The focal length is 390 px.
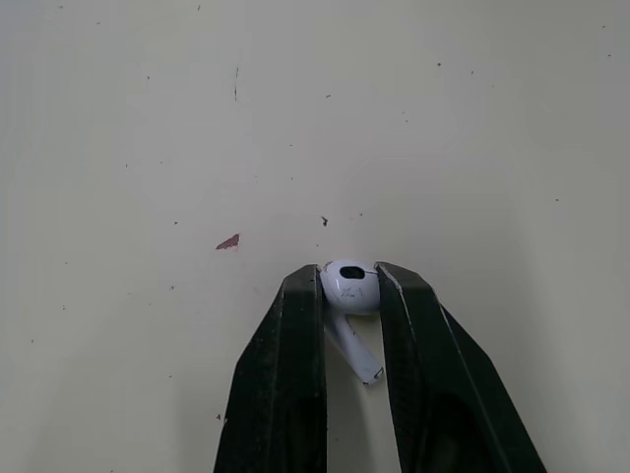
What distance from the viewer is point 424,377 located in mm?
62

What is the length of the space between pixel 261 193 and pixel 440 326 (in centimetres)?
6.7

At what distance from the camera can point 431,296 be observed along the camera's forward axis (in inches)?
3.01

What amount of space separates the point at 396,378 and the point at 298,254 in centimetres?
4.7

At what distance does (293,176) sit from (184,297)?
4.7 cm

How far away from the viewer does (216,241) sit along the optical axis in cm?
11.1

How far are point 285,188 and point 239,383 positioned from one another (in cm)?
6.4

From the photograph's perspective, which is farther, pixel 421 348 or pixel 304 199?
pixel 304 199

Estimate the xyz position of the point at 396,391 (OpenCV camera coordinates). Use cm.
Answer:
(1.6, 3.0, 7.5)

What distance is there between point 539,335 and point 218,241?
94 millimetres

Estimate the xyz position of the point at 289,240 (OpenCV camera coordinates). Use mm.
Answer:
(-8, 1, 111)

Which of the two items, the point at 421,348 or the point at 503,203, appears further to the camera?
the point at 503,203

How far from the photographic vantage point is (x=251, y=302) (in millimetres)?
107

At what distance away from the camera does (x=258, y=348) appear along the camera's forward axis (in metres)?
0.070

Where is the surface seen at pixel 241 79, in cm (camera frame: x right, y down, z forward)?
(-2.5, -5.4, 12.8)

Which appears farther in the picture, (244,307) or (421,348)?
(244,307)

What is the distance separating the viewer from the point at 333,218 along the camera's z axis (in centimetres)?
11.2

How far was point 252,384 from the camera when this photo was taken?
0.065 metres

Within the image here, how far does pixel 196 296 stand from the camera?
0.107 metres

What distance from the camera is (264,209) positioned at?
0.372 feet

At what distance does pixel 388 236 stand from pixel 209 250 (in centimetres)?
5.2
